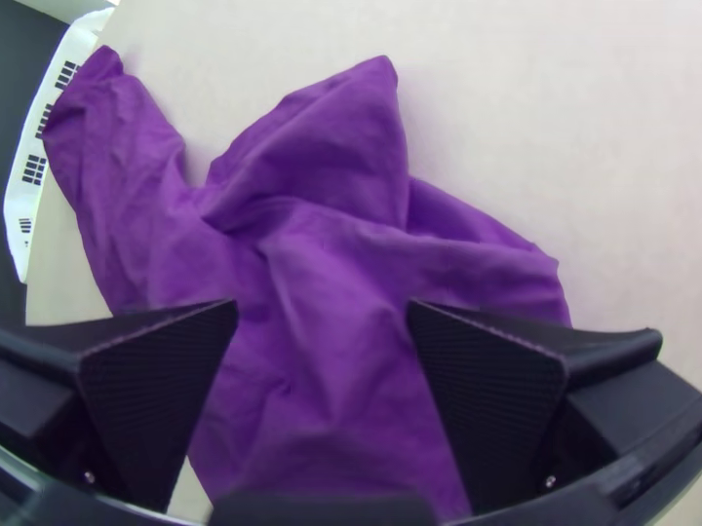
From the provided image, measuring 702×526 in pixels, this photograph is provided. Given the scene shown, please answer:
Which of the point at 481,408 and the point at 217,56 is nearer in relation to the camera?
the point at 481,408

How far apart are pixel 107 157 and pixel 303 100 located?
213mm

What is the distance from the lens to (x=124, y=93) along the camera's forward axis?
233 mm

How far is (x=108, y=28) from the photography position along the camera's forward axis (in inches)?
12.41

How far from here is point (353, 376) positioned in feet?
0.369

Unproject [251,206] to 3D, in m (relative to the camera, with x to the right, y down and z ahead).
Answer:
(-0.044, -0.025, 0.141)

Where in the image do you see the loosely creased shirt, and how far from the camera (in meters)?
[314,281], 0.118 meters

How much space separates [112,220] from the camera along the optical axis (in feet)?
0.661

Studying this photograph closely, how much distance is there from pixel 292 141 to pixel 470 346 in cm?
10.0

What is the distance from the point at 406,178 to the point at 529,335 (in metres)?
0.085

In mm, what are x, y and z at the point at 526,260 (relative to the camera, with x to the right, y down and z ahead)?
(62, 1, 107)

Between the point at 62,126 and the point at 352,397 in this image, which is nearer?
the point at 352,397

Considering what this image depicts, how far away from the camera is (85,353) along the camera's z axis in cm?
4.2

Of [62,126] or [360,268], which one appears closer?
[360,268]

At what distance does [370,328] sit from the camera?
11.3 cm

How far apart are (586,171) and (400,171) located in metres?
0.090

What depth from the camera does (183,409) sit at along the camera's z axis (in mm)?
75

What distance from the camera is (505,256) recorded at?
108mm
